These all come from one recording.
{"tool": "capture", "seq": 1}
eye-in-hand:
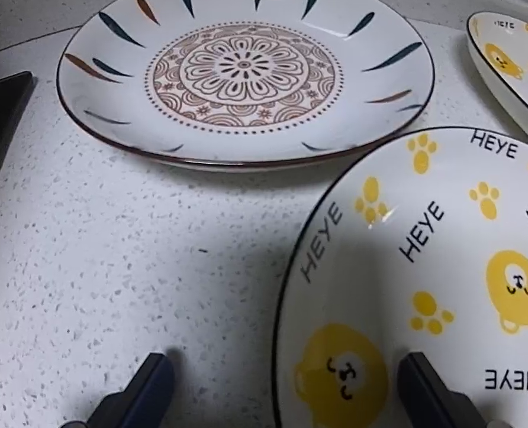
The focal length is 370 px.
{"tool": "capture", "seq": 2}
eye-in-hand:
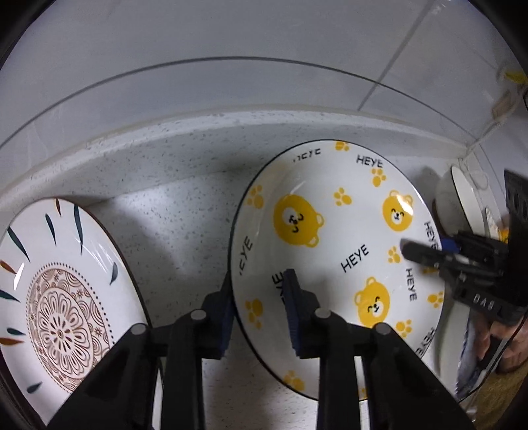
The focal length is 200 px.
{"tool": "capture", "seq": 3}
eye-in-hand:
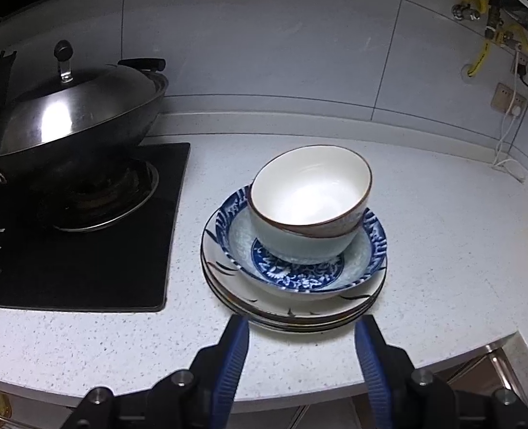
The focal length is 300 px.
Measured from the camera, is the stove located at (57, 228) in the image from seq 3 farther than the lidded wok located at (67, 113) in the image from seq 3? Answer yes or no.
yes
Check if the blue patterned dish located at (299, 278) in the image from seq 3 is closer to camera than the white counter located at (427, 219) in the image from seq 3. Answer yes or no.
yes
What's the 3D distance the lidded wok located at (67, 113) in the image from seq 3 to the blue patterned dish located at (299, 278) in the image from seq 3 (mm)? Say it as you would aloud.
three hundred sixteen millimetres
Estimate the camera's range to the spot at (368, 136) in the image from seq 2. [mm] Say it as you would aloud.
one hundred fifty-seven millimetres
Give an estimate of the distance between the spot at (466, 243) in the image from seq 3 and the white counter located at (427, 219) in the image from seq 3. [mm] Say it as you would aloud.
eighty-one millimetres
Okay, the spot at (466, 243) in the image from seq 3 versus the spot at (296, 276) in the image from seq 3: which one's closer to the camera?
the spot at (296, 276) in the image from seq 3
